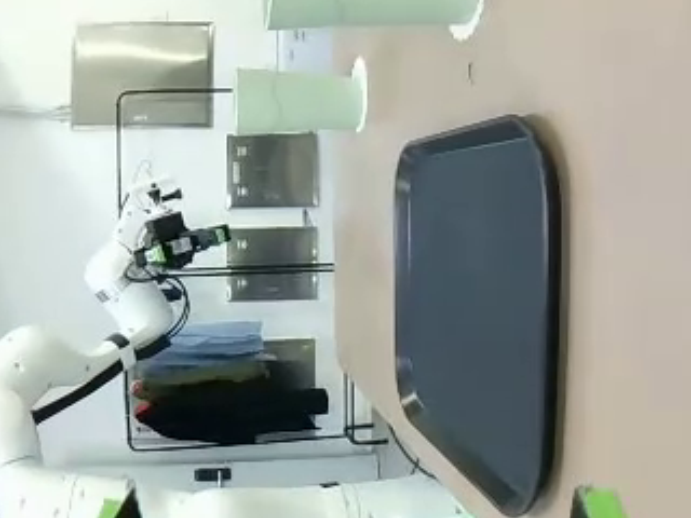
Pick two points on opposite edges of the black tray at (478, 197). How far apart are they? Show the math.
True span ≈ 26.4 cm
Edge pixels: (480, 124), (480, 488)
Span in pixels = 488 - 124 = 364 px
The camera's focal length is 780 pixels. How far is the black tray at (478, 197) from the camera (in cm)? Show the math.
Depth = focal length · true span / span in pixels = 780 · 26.4 / 364 = 56.6 cm
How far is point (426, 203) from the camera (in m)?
0.697
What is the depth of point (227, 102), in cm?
432.5
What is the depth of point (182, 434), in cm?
432.6
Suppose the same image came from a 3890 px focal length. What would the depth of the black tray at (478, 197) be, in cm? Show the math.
Depth = focal length · true span / span in pixels = 3890 · 26.4 / 364 = 282.1 cm
